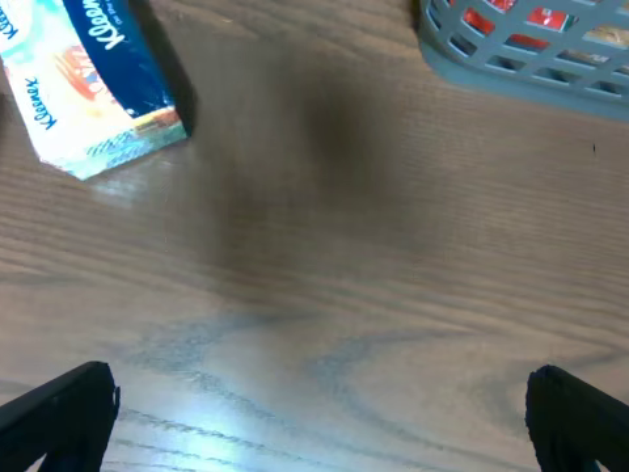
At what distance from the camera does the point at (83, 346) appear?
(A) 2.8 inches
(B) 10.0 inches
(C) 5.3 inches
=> B
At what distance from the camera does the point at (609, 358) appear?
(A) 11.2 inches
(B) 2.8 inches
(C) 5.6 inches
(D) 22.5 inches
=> A
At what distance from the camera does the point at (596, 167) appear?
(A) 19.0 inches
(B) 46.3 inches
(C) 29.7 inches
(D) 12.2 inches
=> D
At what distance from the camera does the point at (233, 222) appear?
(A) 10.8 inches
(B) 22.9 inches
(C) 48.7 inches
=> A
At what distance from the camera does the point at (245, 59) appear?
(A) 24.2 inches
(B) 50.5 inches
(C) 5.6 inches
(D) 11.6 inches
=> D
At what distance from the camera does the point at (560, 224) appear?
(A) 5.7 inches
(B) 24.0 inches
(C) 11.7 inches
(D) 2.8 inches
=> C
